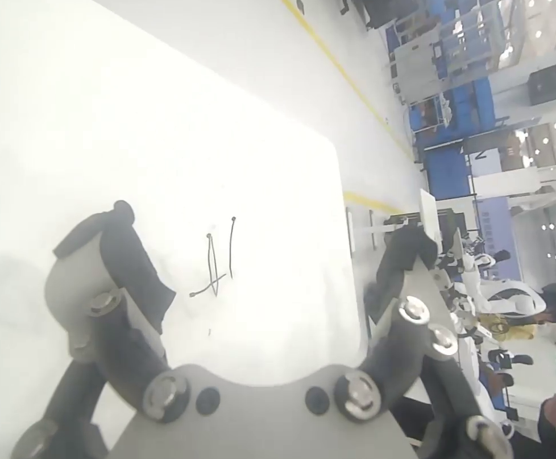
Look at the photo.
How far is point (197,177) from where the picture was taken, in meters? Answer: around 0.348 m
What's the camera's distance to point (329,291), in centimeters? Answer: around 62.3 cm
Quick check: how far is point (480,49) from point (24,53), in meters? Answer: around 6.284 m
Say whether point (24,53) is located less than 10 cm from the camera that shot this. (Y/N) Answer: N
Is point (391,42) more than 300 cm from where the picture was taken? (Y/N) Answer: Y
